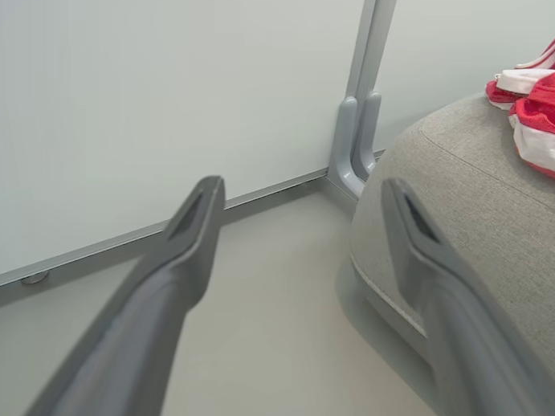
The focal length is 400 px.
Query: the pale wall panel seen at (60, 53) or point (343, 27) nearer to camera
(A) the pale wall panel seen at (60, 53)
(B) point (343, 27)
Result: A
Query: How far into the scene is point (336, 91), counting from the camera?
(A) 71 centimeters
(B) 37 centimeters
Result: A
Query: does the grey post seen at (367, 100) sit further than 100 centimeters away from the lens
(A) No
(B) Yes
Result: A
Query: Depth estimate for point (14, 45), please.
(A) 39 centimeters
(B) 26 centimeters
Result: A
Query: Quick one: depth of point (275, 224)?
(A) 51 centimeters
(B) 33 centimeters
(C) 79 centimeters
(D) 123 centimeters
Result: C
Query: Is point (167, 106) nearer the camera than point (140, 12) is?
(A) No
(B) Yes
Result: A
